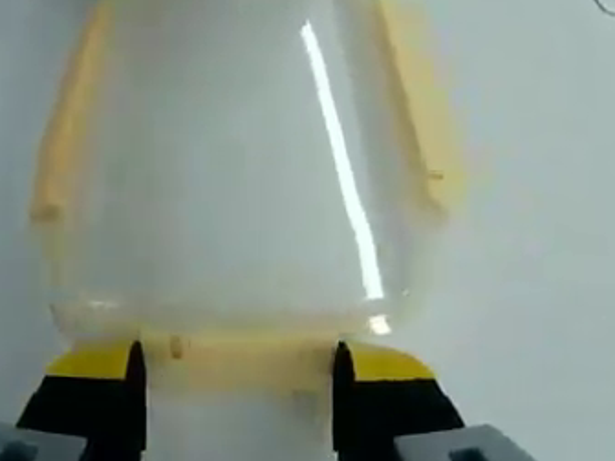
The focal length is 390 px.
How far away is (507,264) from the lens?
14.9cm

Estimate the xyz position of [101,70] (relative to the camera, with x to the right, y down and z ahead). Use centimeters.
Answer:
(-9.2, -7.1, 14.6)

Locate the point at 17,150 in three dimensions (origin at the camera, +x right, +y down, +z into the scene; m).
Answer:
(-0.122, -0.031, 0.127)

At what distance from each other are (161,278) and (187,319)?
0.054 ft

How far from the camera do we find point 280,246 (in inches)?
5.34

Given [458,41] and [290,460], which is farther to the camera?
[458,41]

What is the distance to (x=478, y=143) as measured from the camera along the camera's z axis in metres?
0.165

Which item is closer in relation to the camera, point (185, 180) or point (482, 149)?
point (185, 180)

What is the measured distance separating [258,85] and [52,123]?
9.2 centimetres

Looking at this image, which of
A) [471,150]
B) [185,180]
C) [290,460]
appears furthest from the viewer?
[471,150]

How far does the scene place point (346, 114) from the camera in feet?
0.515

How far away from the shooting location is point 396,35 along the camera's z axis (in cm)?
17.8

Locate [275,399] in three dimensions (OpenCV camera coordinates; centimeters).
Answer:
(-0.9, 5.6, 12.0)

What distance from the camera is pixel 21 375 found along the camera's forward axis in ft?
0.340

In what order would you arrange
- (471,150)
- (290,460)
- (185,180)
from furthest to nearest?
(471,150) > (185,180) > (290,460)

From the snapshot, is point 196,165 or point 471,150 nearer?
point 196,165

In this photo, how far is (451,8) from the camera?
196 millimetres

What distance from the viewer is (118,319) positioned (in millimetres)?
118

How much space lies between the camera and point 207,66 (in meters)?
0.154

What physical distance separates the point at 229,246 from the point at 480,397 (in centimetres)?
11.3

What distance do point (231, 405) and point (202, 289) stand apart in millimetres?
41

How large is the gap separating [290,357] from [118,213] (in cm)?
8.0

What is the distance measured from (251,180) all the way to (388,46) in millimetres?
101
